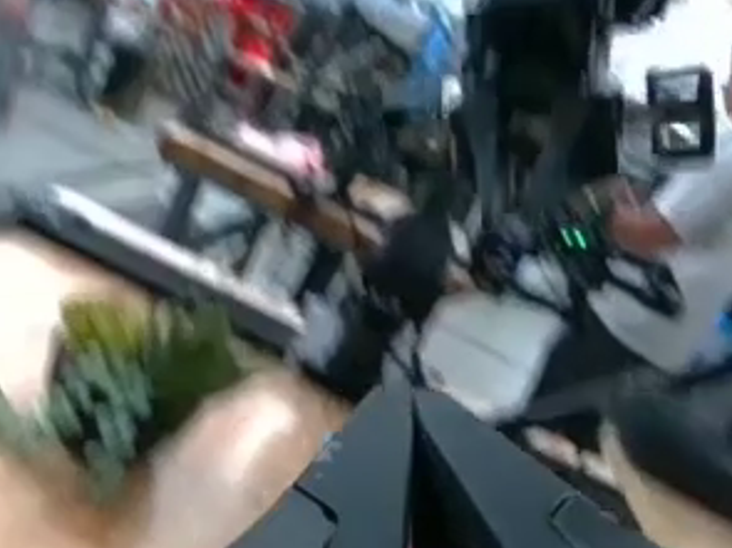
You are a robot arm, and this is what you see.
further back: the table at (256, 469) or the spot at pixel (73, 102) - the spot at pixel (73, 102)
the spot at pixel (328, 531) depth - 6.6 cm
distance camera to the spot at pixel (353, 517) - 6.9 cm
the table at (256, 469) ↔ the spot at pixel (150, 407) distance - 14.0 cm
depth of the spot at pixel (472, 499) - 7.4 cm
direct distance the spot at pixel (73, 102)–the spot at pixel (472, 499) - 615.2 cm
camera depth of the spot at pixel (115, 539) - 43.4 cm
